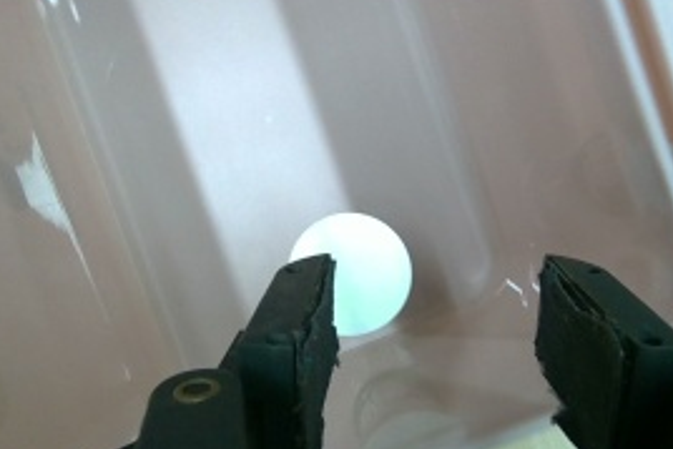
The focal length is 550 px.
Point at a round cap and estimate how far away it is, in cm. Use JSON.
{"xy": [360, 269], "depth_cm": 17.3}
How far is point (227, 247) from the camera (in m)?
0.226
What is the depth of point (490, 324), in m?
0.240
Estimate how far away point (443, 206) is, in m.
0.231
